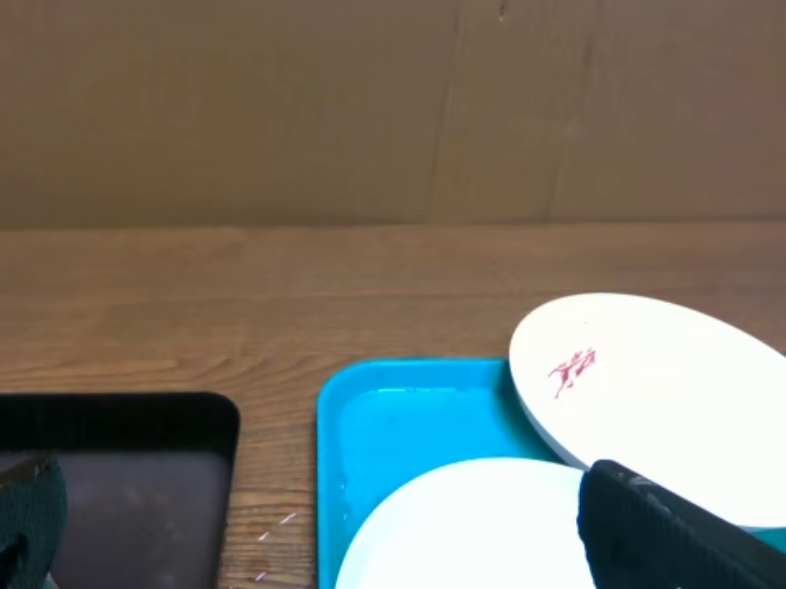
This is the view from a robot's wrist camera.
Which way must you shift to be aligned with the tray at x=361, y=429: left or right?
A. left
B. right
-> B
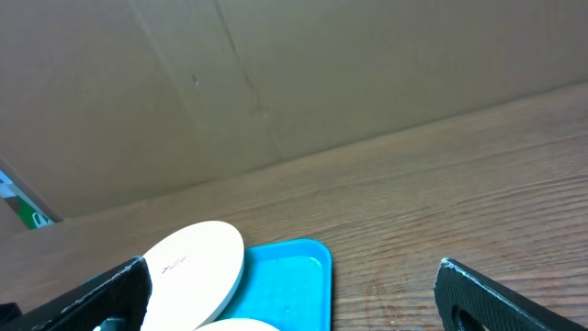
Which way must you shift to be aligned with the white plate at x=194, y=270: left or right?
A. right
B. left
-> B
